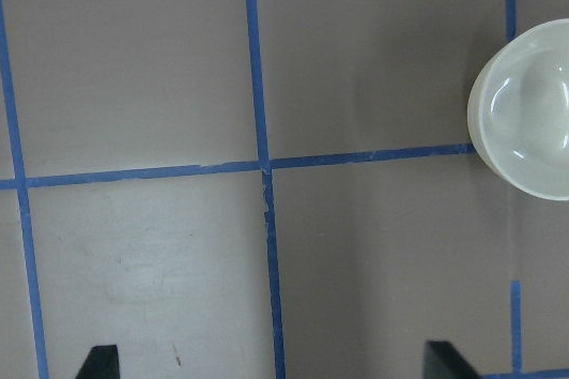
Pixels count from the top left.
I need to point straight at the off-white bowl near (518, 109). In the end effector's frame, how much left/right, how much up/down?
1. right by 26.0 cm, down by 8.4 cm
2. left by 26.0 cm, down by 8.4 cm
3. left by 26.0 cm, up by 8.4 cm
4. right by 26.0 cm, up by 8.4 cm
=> 4. right by 26.0 cm, up by 8.4 cm
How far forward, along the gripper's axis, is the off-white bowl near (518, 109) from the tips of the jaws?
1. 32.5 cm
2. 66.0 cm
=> 1. 32.5 cm
